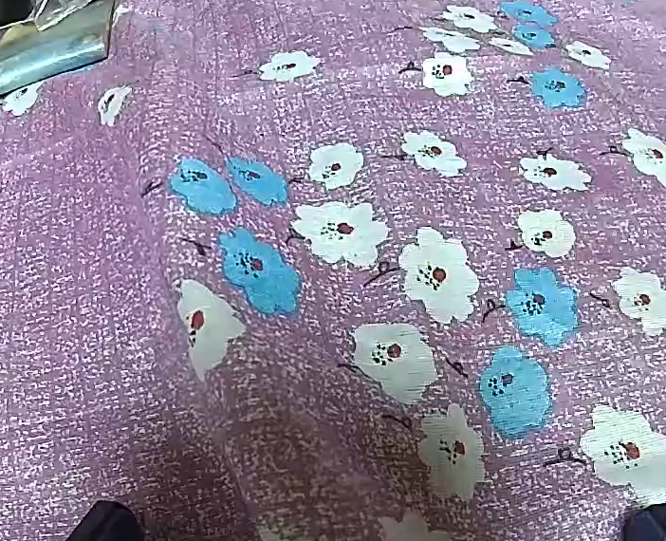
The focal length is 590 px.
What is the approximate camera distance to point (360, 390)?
0.116 meters

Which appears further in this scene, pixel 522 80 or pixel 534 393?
pixel 522 80

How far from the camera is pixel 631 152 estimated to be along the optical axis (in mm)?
173

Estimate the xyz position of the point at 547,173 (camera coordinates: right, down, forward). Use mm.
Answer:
(65, -31, 168)

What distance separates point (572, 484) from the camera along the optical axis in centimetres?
10.7

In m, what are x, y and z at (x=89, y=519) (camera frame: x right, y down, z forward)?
(-0.046, 0.044, 0.094)

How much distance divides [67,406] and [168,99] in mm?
119

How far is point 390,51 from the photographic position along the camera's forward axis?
0.694 ft

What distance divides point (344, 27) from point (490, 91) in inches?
2.81

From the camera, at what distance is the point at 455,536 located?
0.100m

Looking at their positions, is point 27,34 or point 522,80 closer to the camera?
point 522,80

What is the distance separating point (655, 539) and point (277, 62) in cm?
19.6

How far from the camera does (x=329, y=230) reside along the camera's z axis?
15.2 centimetres

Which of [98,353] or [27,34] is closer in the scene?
[98,353]

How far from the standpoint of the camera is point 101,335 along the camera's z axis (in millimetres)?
141

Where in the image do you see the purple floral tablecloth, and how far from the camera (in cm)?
(297, 113), 18.8 cm

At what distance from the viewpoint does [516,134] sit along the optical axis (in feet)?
0.590

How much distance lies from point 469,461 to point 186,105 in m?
0.151
